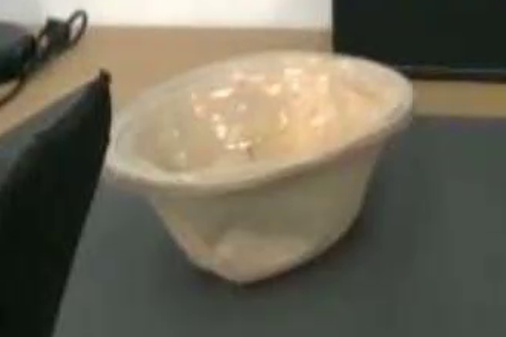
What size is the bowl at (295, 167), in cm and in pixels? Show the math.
True size ≈ 14.0 cm
Opposite edges: (197, 69), (351, 222)
Size in pixels = √((351 − 197)² + (222 − 69)²) = 217 px
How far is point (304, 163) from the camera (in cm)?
40.8
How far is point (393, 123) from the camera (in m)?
0.45
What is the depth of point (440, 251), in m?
0.49
